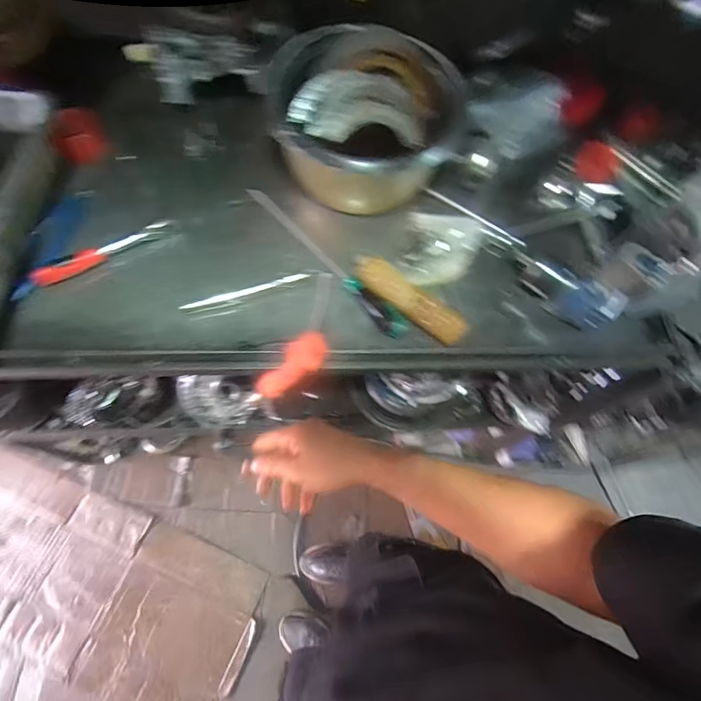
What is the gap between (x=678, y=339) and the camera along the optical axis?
713mm

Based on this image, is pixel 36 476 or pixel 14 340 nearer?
pixel 14 340

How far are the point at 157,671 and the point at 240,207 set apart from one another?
3.992 ft

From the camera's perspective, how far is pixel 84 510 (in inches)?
49.85

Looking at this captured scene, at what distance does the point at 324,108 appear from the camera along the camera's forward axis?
26.91 inches

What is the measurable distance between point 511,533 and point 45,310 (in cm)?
63.1

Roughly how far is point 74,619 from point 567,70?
180.0cm

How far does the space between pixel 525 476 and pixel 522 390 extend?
0.629m

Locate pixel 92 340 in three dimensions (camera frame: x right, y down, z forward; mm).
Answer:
(-353, -13, 583)

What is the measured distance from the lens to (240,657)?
1.157 meters

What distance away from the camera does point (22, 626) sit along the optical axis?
1164 millimetres

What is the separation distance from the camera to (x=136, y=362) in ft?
1.964

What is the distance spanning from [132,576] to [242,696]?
442mm

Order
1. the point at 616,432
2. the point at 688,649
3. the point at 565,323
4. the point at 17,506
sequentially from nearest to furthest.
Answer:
the point at 688,649
the point at 565,323
the point at 17,506
the point at 616,432

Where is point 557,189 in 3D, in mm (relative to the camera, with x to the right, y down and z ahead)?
(360, -280, 739)

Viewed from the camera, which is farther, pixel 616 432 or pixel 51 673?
pixel 616 432

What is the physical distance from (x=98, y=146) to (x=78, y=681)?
1315mm

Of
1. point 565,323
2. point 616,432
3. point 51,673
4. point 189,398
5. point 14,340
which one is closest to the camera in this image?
point 14,340

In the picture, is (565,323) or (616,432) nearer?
(565,323)

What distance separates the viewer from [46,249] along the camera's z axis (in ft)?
2.069

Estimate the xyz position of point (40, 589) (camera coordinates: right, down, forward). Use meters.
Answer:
(-0.869, 0.670, 1.193)

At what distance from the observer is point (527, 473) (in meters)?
1.365

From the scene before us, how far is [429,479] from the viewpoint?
397 millimetres
